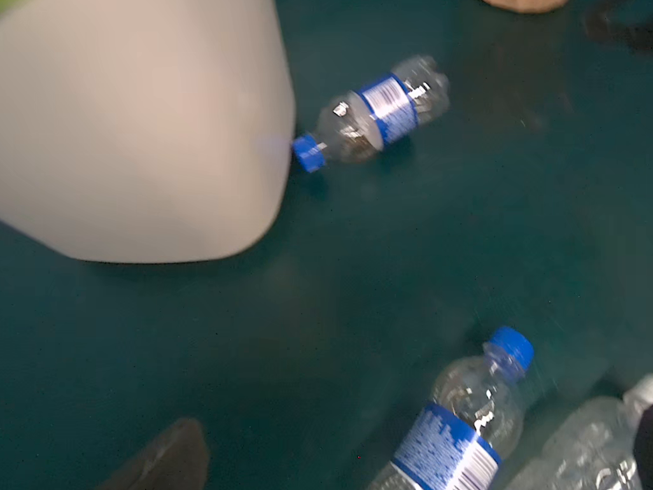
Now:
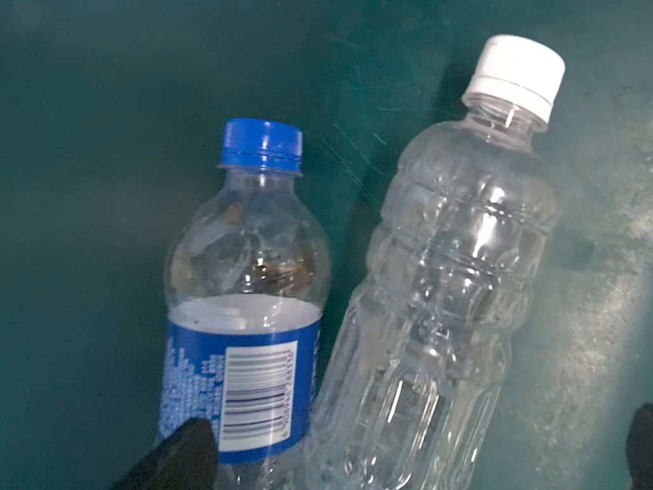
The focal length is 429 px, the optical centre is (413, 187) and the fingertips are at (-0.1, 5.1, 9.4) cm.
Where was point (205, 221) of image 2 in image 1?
[469, 368]
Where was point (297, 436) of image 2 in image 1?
out of view
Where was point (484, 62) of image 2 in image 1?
[640, 381]
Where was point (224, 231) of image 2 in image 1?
[478, 382]
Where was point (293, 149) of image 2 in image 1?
[527, 356]
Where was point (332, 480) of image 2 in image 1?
out of view
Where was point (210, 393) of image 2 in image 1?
[456, 461]
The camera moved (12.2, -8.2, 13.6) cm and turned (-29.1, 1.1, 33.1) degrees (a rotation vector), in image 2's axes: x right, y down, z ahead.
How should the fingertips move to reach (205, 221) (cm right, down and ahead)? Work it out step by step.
Same point in image 1: (469, 368)
Lens distortion: small
Without the rotation = (469, 368) rotated by (29.1, -1.1, -33.1) degrees = (482, 98)
Disparity in x = 482 - 205 = 277 px
Pixels from centre = 482 - 413 = 69 px
Depth = (focal length · move right - pixels from centre · move ahead) / disparity = (429 · 12.2 - 69 · 13.6) / 277 = (5233.8 - 938.4) / 277 = 4295.4 / 277 = 15.5 cm
Right of the camera = (x - centre x) · depth / focal length = (205 - 413) · 15.5 / 429 = -7.5 cm
Down from the camera = (y - centre y) · depth / focal length = (221 - 187) · 15.5 / 429 = 1.2 cm
From the fingertips = (right, down, depth) - fingertips = (-7.5, 1.2, 15.5) - (-0.1, 5.1, 9.4) = (-7.4, -3.9, 6.1) cm
If I closed now, would that point be between the fingertips? no
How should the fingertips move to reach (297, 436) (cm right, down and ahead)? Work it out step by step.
Same point in image 1: out of view, so can't triangulate
Depth by eye ≈ 15.4 cm
Right of the camera ≈ -4.1 cm
Down from the camera ≈ 8.3 cm
From the fingertips = (right, down, depth) - fingertips = (-4.1, 8.3, 15.4) - (-0.1, 5.1, 9.4) = (-4.0, 3.2, 6.0) cm
If I closed now, would that point be between the fingertips? no
